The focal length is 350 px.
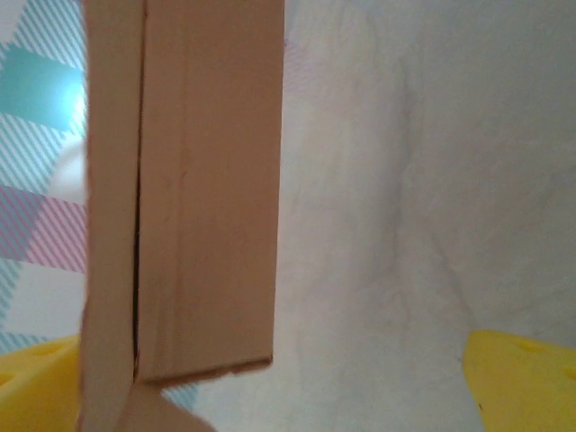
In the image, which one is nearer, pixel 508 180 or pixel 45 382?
pixel 45 382

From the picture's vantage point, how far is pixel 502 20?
171mm

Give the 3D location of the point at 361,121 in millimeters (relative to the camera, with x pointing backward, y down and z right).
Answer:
(-273, -74, 61)

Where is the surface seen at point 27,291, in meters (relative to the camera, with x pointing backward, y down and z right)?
(-0.442, 0.094, -0.323)

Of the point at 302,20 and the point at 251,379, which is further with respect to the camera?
the point at 302,20

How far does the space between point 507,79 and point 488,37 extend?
1.30 inches

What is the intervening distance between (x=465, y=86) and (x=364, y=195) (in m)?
0.089

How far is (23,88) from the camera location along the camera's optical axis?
44.8cm

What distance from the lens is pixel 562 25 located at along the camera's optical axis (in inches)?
5.61

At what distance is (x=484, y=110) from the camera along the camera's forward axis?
167mm

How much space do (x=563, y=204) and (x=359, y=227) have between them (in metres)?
0.123

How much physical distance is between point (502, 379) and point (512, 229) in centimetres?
8.0

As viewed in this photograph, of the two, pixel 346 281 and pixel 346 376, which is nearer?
pixel 346 376

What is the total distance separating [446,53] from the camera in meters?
0.202

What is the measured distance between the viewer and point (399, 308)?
18.4 centimetres

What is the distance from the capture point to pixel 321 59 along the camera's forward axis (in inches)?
15.40

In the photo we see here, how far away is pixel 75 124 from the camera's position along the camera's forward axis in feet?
1.538

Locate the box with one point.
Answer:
(207, 180)
